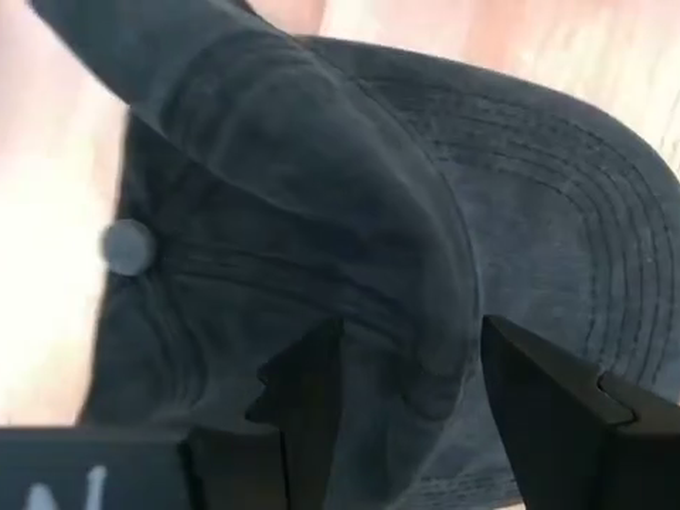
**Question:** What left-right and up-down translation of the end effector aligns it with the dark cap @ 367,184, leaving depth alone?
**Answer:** left by 0.012 meters, then up by 0.030 meters

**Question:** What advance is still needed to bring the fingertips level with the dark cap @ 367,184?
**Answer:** 0.034 meters

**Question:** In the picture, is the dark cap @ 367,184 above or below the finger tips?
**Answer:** above

